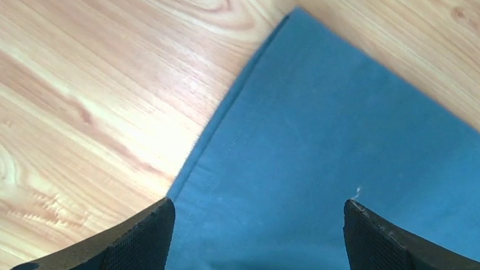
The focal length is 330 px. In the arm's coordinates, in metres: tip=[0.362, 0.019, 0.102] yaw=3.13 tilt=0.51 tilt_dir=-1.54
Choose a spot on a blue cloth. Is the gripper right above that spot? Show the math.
Blue cloth: at (317, 128)
Where the gripper would land: (261, 149)
Offset right in the picture ≈ 0.038 m
Offset up in the picture ≈ 0.015 m
Picture right, in the arm's axes = (cos(yaw), sin(yaw)) = (cos(3.13), sin(3.13)) = (-1.000, 0.012)
Picture up, in the arm's axes = (-sin(yaw), cos(yaw)) = (-0.012, -1.000)
Move = offset right × picture right + offset up × picture up = 0.038 × (-1.000, 0.012) + 0.015 × (-0.012, -1.000) = (-0.038, -0.015) m
Target = tip + move = (0.362, 0.019) + (-0.038, -0.015) = (0.324, 0.004) m
Distance to move = √((-0.038)² + (-0.015)²) = 0.041 m
Lined up (within 0.02 m)? 0.041 ≥ 0.02, so no
